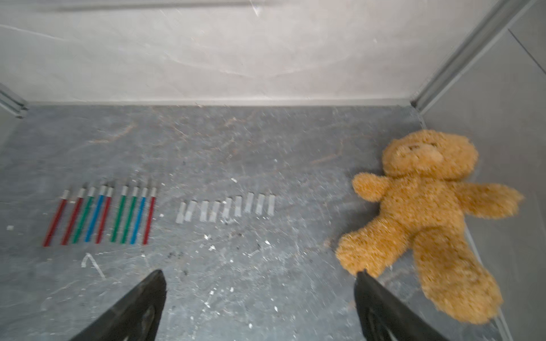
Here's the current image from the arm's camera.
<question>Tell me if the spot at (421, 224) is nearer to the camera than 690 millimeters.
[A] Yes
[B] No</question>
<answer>A</answer>
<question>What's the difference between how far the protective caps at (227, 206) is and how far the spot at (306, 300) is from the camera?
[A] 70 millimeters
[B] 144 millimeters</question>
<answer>A</answer>
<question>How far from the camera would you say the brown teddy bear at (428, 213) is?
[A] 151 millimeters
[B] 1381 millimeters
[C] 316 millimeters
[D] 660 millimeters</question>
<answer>C</answer>
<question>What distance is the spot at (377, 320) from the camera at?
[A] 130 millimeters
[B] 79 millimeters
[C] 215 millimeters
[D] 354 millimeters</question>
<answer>B</answer>
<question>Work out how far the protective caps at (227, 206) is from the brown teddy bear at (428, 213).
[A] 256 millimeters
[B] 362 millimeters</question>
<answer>B</answer>
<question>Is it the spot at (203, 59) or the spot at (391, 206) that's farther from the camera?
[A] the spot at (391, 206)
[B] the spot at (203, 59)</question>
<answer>B</answer>
